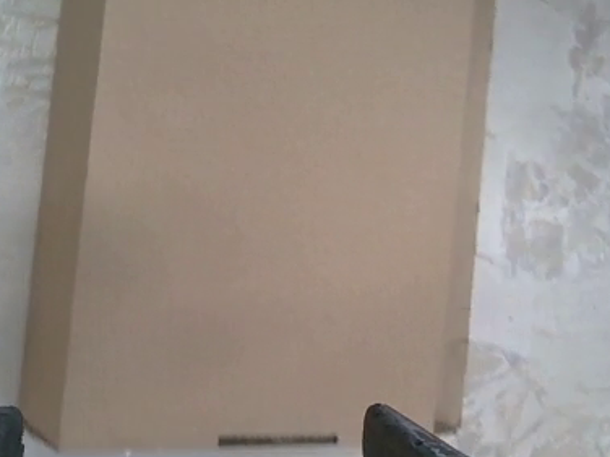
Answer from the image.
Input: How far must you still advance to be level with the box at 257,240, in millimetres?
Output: 104 mm
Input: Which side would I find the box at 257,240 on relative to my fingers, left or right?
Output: right
